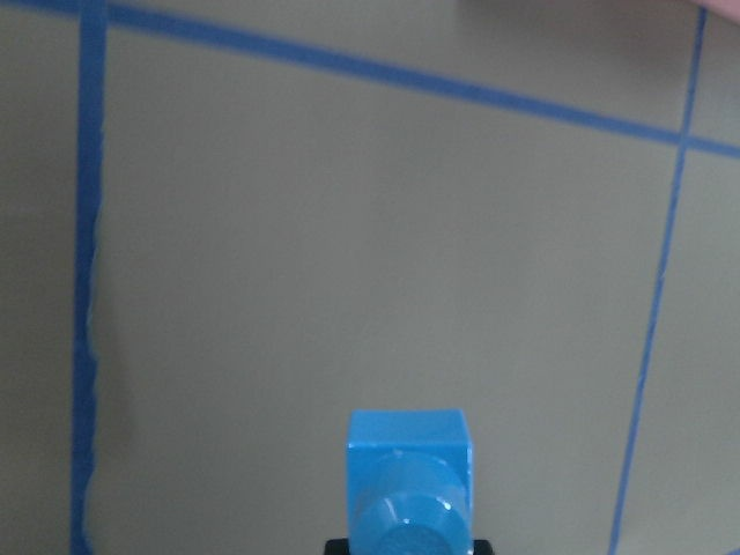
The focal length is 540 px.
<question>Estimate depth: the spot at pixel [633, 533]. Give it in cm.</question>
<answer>about 47.6 cm</answer>
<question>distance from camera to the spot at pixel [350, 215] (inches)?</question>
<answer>about 11.5 in</answer>
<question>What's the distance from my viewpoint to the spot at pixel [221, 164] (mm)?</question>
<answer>about 255 mm</answer>
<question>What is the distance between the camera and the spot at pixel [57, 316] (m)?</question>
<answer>about 0.233 m</answer>
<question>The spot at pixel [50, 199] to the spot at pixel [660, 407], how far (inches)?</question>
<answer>about 18.7 in</answer>
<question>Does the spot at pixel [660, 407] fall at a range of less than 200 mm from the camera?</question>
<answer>no</answer>
